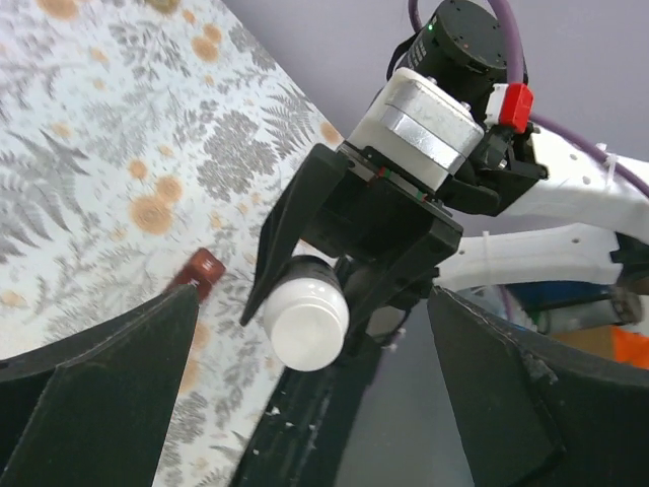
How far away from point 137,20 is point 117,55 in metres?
0.071

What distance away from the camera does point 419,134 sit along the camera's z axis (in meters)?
0.172

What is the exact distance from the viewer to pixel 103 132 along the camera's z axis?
0.434 m

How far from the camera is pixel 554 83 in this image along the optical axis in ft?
1.878

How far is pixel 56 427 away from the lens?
70mm

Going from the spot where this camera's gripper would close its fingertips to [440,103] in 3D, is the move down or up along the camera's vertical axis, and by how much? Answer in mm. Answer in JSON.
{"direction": "up", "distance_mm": 79}

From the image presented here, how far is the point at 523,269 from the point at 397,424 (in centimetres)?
29.4

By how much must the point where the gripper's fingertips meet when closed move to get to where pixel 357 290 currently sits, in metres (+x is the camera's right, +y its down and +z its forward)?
(0.029, 0.011, 0.120)

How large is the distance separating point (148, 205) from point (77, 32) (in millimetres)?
217

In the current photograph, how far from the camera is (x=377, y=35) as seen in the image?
0.613 meters

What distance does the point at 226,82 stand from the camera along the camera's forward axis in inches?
22.63

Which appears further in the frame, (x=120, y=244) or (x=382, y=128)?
(x=120, y=244)

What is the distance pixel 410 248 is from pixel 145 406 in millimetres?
166

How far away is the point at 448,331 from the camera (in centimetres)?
12.8

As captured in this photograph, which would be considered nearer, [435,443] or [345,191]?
[345,191]

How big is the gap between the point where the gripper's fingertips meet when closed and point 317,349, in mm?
71

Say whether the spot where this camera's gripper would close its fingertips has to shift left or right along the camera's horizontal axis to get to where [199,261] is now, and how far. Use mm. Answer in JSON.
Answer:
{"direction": "left", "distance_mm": 127}

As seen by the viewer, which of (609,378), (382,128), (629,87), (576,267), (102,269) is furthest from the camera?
(629,87)

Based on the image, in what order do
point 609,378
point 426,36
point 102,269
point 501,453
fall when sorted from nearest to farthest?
1. point 609,378
2. point 501,453
3. point 426,36
4. point 102,269

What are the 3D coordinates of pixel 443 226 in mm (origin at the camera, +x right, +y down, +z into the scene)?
(72, -12, 224)

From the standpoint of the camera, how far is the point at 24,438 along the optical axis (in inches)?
2.48

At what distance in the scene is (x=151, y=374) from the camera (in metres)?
0.109

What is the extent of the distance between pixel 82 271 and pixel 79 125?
0.161 m

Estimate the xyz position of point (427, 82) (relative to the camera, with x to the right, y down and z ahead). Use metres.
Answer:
(0.048, -0.071, 0.170)

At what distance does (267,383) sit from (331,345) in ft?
0.933

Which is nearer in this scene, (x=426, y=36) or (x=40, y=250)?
(x=426, y=36)

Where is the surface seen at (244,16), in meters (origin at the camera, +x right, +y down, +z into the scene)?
(-0.119, -0.383, 0.657)
